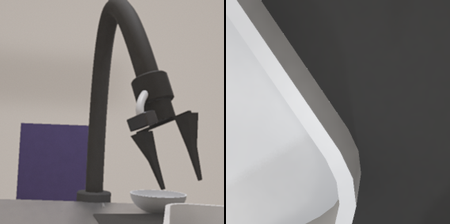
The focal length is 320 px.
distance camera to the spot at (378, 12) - 163 mm.
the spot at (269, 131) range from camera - 179 mm.
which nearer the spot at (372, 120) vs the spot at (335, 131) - The spot at (335, 131).
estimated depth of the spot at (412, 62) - 166 mm.
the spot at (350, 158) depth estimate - 152 mm.
